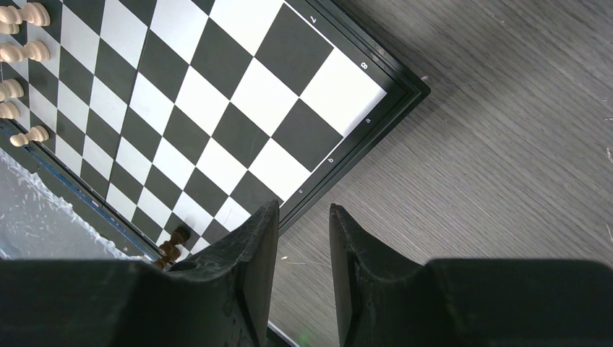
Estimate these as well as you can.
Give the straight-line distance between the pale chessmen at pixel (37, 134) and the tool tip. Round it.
I estimate 32 centimetres.
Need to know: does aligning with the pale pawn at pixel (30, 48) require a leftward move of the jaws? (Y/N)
Y.
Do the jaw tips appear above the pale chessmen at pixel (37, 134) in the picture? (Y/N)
N.
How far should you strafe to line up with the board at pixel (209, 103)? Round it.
It's 6 centimetres to the left.
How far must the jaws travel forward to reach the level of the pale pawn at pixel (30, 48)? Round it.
Around 16 centimetres to go.
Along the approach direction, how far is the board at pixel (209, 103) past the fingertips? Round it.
That'd be 9 centimetres.
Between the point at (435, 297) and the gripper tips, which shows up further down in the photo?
The point at (435, 297) is further down in the photo.
